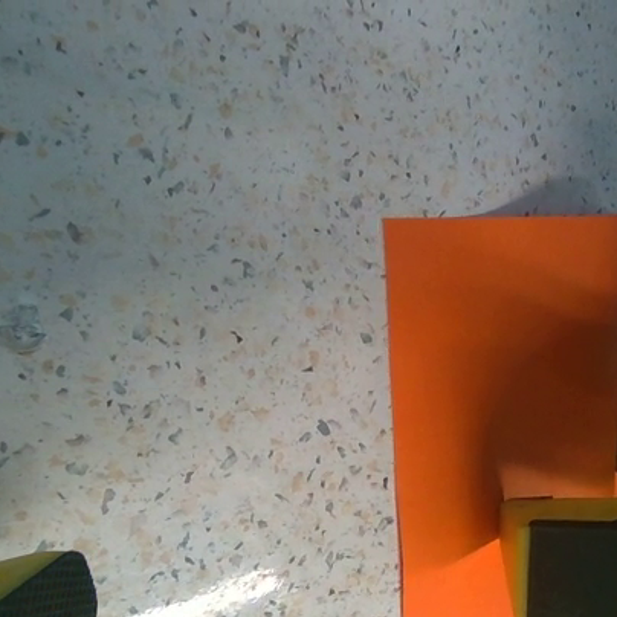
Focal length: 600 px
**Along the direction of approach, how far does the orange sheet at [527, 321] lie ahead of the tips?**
5.0 in

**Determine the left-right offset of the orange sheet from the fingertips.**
right: 2.1 in

